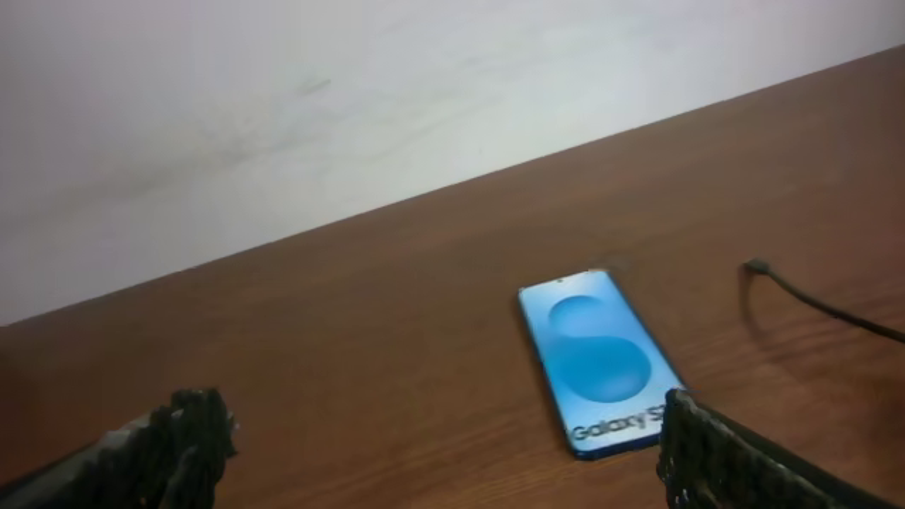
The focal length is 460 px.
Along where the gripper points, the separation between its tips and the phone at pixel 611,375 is 0.156 meters.
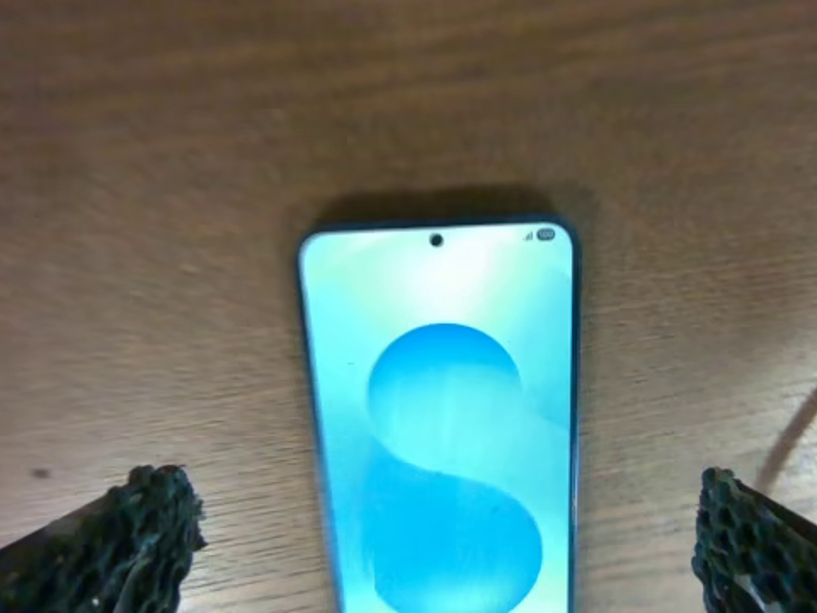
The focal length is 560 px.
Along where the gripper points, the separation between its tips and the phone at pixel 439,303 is 0.066 meters.
